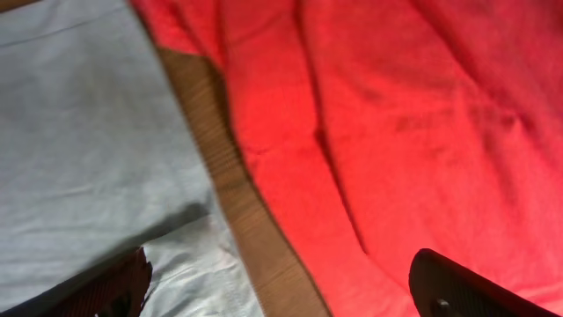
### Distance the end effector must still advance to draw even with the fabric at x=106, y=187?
About 8.8 cm.

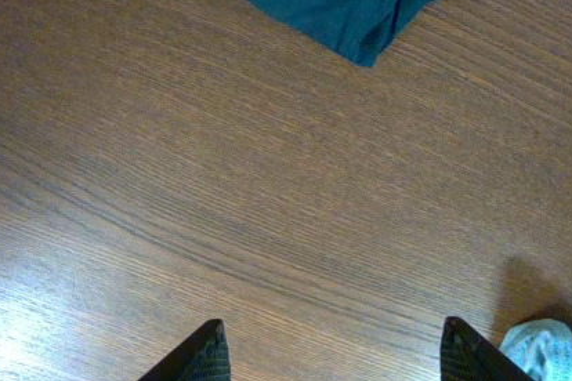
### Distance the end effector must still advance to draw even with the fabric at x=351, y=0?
About 16.6 cm.

